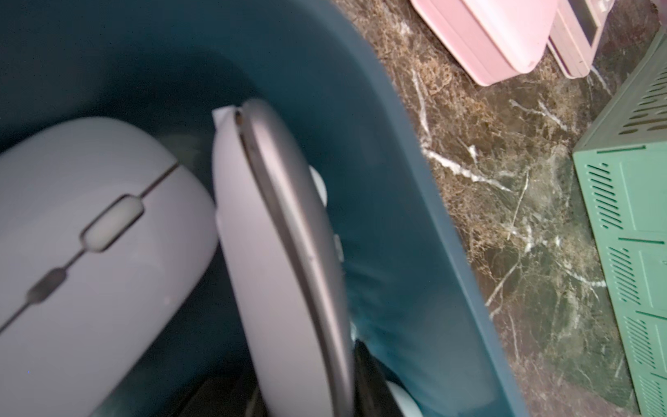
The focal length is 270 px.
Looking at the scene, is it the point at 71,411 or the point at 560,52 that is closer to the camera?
the point at 71,411

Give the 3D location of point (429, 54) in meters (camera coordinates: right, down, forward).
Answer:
(0.053, -0.081, 0.156)

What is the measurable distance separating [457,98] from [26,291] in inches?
7.84

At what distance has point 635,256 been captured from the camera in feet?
0.784

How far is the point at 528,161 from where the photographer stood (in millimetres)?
211

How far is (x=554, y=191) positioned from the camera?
0.231 meters

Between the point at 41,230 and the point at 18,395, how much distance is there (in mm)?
35

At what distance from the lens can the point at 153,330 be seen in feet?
0.241

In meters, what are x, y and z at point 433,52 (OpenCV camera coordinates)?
(0.056, -0.083, 0.158)

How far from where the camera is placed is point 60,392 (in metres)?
0.062

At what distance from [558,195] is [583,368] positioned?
0.498 feet

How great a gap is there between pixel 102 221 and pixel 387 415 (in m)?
0.082

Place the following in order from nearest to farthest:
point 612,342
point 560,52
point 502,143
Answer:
point 502,143
point 560,52
point 612,342

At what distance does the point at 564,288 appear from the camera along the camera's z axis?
0.243 m

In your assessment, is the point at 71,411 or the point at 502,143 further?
the point at 502,143

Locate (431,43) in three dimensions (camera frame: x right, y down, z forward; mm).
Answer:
(55, -87, 157)

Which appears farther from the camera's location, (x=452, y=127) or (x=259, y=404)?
(x=452, y=127)

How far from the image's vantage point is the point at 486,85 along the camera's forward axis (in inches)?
6.91

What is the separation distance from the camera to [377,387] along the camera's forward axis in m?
0.074

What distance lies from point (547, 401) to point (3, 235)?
0.331 m

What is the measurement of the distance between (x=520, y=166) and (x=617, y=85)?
0.184 metres

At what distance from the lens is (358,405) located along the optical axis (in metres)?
0.072

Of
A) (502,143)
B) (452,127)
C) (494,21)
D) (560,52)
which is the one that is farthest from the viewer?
(560,52)
